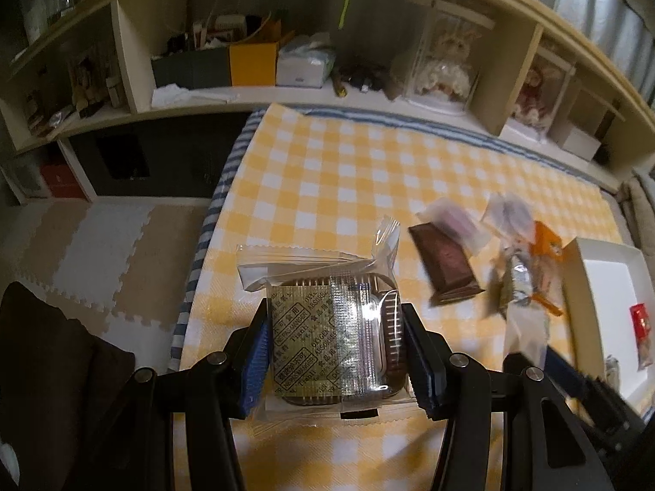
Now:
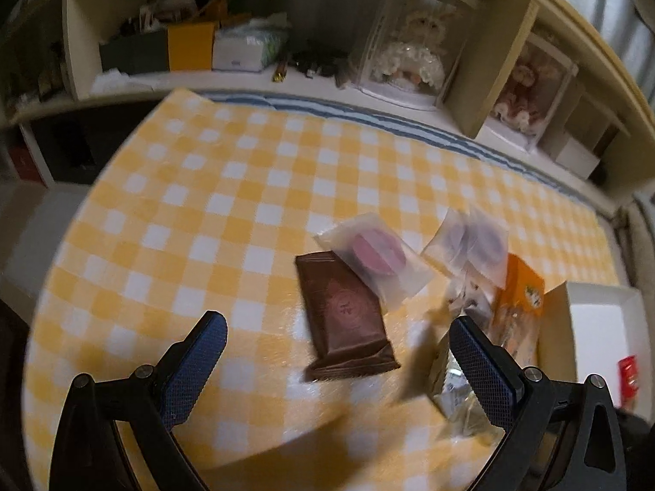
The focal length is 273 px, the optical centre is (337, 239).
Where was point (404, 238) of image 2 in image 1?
[469, 212]
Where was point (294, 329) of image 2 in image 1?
[417, 274]
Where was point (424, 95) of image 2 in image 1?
[455, 103]
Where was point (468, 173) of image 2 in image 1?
[499, 165]
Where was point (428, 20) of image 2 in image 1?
[455, 41]
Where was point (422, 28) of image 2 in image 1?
[452, 48]
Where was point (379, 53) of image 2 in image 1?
[420, 71]
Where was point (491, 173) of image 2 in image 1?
[514, 164]
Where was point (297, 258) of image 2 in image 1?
[409, 228]
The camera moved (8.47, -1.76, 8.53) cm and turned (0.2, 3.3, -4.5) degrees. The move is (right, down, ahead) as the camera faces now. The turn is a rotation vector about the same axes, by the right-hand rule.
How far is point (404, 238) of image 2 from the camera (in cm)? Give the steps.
Match in image 1: (469, 212)
Lens distortion: too large to triangulate
Estimated depth ≈ 21.8 cm
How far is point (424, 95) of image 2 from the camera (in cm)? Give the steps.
Match in image 1: (455, 103)
Lens distortion: too large to triangulate
Estimated depth ≈ 35.8 cm
